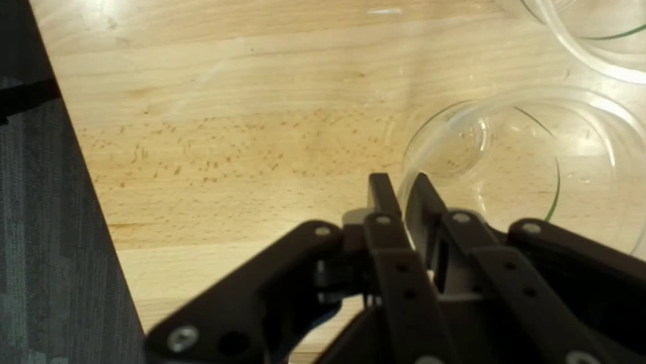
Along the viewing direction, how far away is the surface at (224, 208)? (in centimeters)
27.5
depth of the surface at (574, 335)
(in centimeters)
7.2
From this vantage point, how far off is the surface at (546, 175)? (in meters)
0.251
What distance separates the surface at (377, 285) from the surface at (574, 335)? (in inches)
1.5
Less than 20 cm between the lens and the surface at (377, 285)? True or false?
True
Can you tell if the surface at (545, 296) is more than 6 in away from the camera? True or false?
False
